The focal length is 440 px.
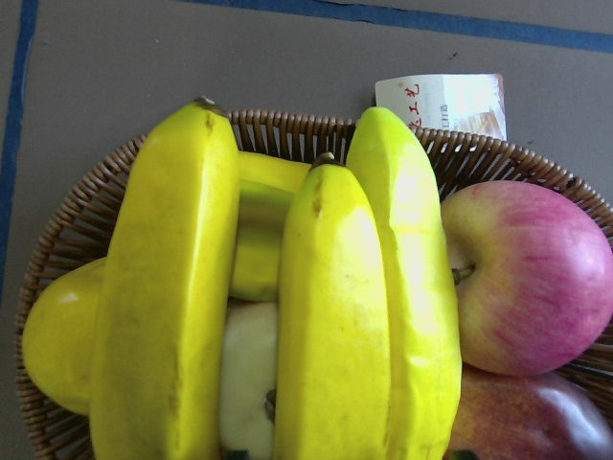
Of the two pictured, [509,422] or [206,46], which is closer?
[509,422]

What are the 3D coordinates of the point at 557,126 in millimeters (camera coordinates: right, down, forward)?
(141, -57, 249)

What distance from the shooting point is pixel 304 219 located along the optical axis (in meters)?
0.153

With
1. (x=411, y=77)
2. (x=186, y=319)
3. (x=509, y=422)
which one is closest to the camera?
(x=186, y=319)

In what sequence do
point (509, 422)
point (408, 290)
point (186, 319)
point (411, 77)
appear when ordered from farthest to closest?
point (411, 77) → point (509, 422) → point (408, 290) → point (186, 319)

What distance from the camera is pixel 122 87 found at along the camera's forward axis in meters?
0.252

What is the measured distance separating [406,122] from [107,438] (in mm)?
198

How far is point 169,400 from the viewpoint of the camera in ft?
0.458

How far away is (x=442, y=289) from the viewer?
171mm

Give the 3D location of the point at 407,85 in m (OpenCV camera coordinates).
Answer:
(0.054, -0.077, 0.240)

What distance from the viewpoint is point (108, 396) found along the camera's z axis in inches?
5.72

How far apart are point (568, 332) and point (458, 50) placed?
0.535 feet

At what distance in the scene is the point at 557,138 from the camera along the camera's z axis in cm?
24.9

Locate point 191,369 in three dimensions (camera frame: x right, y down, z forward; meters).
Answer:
(-0.038, 0.045, 0.142)

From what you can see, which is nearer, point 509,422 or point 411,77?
point 509,422

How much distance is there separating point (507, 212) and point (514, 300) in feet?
0.112

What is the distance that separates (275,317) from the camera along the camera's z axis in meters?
0.181

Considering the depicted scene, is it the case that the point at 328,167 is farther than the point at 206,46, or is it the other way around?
the point at 206,46

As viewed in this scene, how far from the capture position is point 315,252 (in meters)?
0.148

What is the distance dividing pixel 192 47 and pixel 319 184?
14.6cm

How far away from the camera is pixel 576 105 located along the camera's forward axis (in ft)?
0.816

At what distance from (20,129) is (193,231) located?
17.9cm

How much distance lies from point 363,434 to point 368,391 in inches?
0.55
